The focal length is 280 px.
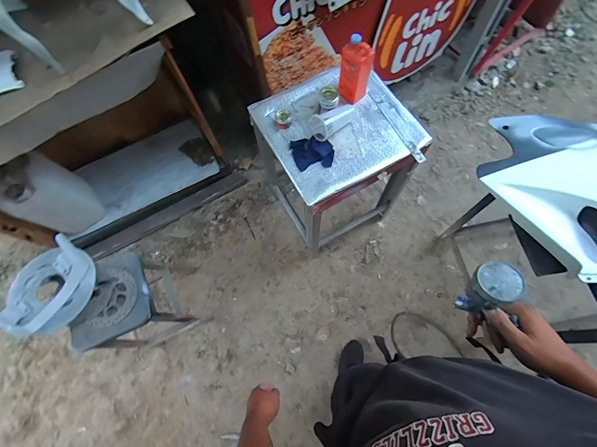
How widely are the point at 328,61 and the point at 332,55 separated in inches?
1.15

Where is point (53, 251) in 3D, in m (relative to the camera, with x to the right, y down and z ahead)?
(-0.695, 0.080, 0.807)

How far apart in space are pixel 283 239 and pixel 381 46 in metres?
1.12

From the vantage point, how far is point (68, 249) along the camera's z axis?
82.0cm

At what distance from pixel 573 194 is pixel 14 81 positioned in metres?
1.64

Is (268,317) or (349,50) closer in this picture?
(349,50)

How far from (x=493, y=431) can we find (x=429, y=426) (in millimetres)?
46

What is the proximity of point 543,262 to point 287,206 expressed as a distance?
105.2 centimetres

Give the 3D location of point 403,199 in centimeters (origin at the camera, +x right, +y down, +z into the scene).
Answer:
(62.8, -14.3, 170.7)

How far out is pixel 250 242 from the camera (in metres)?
1.66

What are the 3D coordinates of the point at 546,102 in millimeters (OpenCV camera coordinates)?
(1574, -768, 1807)

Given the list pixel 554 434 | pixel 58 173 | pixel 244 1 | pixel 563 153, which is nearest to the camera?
pixel 554 434

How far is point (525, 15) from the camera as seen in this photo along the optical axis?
1.85m

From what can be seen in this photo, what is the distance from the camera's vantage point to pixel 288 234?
1691mm

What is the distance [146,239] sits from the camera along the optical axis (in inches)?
65.19

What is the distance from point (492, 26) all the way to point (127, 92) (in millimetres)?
1918

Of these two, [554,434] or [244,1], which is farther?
[244,1]

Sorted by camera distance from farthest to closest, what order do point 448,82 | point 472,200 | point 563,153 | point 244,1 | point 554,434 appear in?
point 448,82 → point 472,200 → point 244,1 → point 563,153 → point 554,434

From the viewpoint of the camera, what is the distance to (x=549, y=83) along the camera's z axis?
1.83 meters

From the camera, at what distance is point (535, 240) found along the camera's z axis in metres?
0.79

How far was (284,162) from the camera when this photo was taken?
0.99 meters

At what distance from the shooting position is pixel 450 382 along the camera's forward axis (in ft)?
1.13
